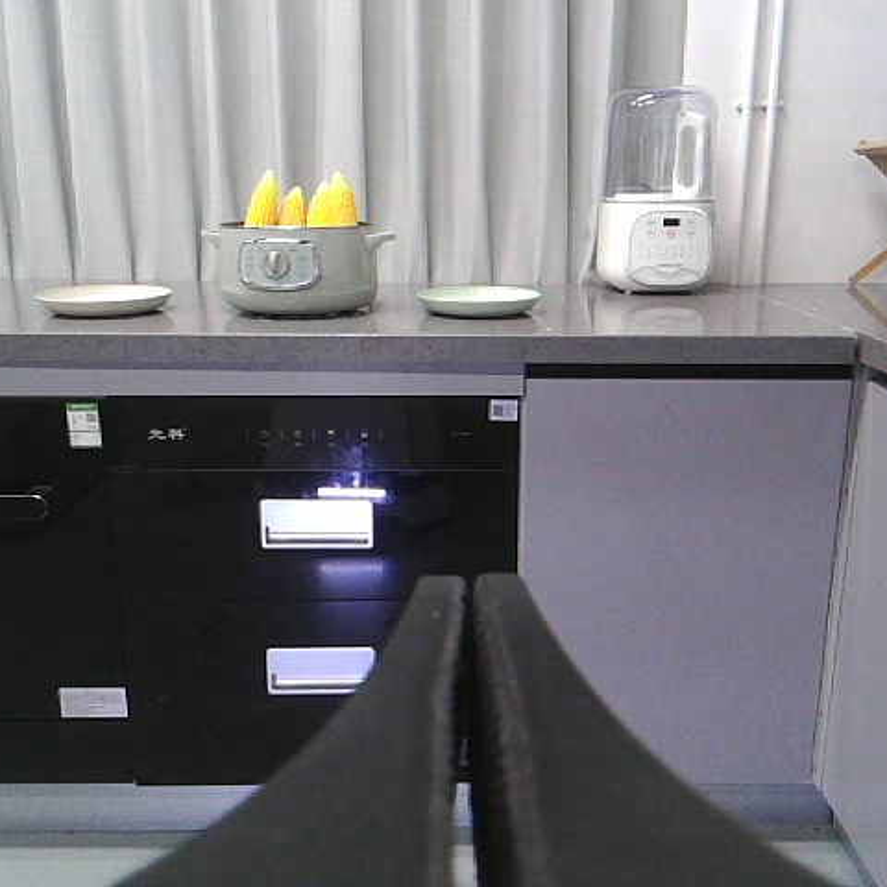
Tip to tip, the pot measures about 0.24 m.
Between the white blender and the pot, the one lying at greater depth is the white blender.
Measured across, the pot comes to 0.12 m.
